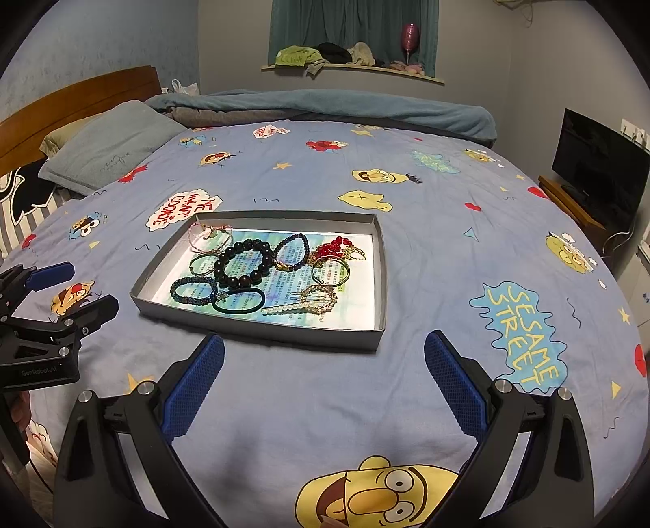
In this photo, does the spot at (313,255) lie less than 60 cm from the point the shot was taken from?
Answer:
Yep
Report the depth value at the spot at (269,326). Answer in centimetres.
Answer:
Somewhere near 21.5 cm.
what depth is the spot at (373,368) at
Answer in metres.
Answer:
Depth: 0.210 m.
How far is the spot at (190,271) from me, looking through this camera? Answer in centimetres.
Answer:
I'd estimate 31.3 cm.
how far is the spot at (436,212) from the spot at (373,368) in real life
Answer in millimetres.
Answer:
That's roughly 325 mm.
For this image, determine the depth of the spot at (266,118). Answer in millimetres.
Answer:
1000 mm from the camera.
